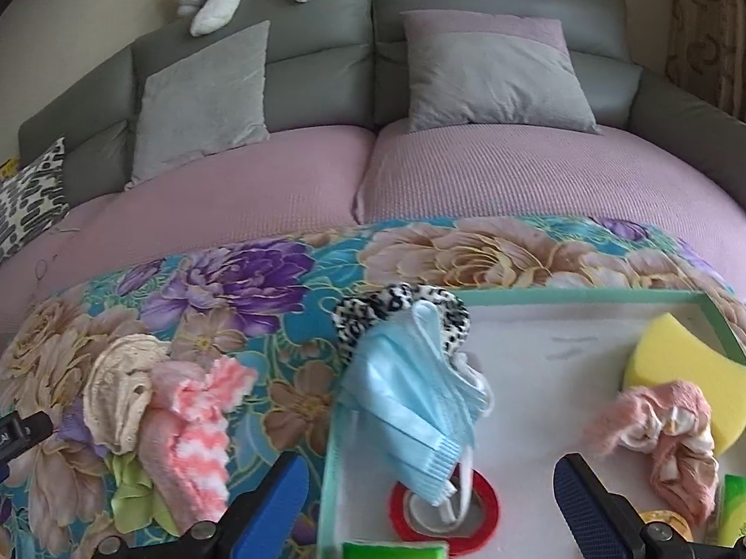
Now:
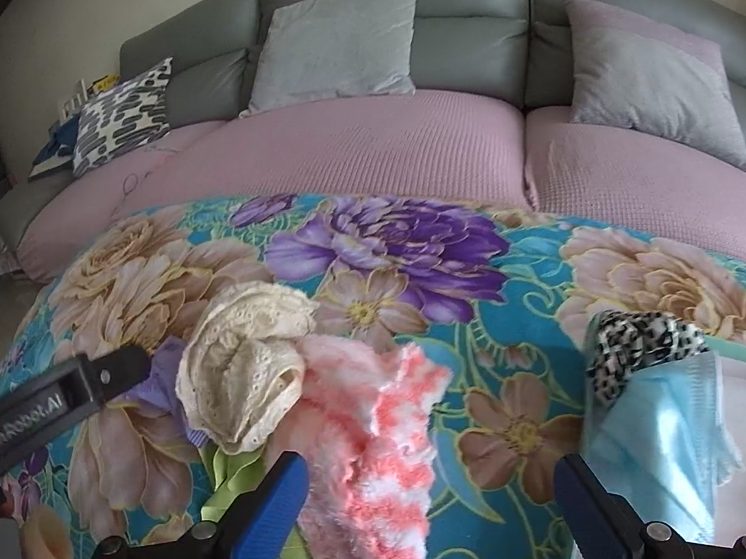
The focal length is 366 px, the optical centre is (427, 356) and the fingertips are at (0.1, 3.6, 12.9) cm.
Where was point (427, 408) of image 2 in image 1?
[238, 399]
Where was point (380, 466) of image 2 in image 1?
[188, 435]
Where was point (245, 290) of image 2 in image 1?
[115, 342]
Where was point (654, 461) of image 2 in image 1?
[371, 400]
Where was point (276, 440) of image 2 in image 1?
[141, 436]
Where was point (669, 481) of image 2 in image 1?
[386, 414]
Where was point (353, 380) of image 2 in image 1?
[168, 382]
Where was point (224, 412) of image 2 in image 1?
[111, 426]
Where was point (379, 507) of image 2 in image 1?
[189, 461]
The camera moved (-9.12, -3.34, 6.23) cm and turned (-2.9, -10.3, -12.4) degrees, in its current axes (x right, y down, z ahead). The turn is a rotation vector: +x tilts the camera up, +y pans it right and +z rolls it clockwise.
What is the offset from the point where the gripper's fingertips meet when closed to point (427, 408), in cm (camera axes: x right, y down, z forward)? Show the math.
Same point in image 1: (238, 399)
Lens distortion: too large to triangulate
Depth by eye ≈ 18.9 cm
Right of the camera = (x - centre x) × depth / focal length = (427 - 427) × 18.9 / 366 = 0.0 cm
Down from the camera = (y - centre y) × depth / focal length = (408 - 356) × 18.9 / 366 = 2.7 cm
From the fingertips = (right, down, depth) - fingertips = (0.0, 2.7, 18.9) - (0.1, 3.6, 12.9) = (-0.1, -0.9, 6.0) cm
Between the fingers? no
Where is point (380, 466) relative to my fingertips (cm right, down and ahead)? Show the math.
Same point in image 1: (188, 435)
Lens distortion: too large to triangulate
Depth by eye ≈ 13.5 cm
Right of the camera ≈ -1.8 cm
Down from the camera ≈ 4.2 cm
From the fingertips = (right, down, depth) - fingertips = (-1.8, 4.2, 13.5) - (0.1, 3.6, 12.9) = (-1.9, 0.6, 0.6) cm
Between the fingers? yes
